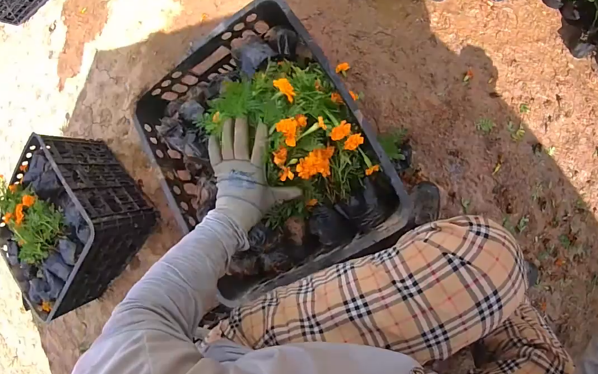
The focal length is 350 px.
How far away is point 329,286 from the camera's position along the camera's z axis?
38.7 centimetres

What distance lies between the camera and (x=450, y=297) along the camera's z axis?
0.293 meters

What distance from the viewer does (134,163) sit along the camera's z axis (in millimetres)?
951

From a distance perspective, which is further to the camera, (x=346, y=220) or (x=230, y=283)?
(x=230, y=283)

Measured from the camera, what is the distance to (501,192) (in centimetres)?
68.9

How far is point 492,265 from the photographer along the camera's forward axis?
11.15 inches

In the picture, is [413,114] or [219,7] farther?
[219,7]

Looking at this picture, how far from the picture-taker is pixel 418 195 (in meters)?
0.715

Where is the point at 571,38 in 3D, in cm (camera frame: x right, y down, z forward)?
(70.7, -37.0, 61.3)

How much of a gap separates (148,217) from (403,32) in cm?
82.1

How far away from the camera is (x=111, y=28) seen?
971 millimetres

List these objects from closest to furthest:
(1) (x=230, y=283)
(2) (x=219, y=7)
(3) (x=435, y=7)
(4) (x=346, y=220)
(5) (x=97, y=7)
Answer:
(4) (x=346, y=220) → (1) (x=230, y=283) → (3) (x=435, y=7) → (2) (x=219, y=7) → (5) (x=97, y=7)

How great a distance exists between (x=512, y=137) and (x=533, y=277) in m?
0.325

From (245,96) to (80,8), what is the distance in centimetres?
107.6

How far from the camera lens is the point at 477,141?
697mm

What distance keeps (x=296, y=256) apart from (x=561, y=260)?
0.664 m

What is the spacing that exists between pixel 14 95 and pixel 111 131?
2.560 ft

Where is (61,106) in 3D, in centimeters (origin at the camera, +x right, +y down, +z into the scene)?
(-88.5, -30.5, 104.9)

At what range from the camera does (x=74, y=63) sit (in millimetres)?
1034

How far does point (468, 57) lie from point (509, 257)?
586mm

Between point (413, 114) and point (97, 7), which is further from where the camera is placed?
point (97, 7)

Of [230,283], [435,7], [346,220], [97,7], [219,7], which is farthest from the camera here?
[97,7]

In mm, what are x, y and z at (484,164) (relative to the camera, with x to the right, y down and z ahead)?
(418, -49, 695)
